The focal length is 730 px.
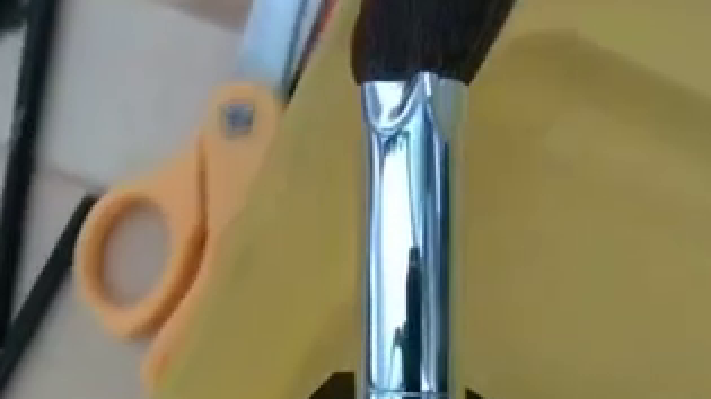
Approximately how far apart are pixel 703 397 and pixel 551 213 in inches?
1.86

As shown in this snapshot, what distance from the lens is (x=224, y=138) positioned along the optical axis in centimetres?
16.5

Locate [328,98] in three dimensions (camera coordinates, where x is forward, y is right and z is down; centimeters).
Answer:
(16.0, -0.6, -2.1)

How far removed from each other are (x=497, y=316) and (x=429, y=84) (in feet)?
0.269

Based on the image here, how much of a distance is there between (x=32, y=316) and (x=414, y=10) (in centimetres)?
13.7

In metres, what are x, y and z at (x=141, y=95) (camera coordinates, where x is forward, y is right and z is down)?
(0.172, -0.050, -0.024)

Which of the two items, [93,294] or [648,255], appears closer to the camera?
[648,255]

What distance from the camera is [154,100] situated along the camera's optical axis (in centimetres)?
17.2

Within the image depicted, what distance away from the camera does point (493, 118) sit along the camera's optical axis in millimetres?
154

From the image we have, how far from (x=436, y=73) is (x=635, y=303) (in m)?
0.086

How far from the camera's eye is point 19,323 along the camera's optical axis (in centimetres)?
17.9

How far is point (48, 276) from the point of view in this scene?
6.97 inches

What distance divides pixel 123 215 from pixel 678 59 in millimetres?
124

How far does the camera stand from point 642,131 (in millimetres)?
148

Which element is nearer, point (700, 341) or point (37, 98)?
point (700, 341)

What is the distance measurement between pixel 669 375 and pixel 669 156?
4.3 centimetres

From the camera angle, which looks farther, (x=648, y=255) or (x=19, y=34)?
(x=19, y=34)

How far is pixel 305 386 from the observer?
0.162 meters

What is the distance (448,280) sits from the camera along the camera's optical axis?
8.4 cm

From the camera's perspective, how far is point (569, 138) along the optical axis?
0.151 meters

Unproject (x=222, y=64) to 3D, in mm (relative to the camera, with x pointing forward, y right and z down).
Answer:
(168, -30, -30)
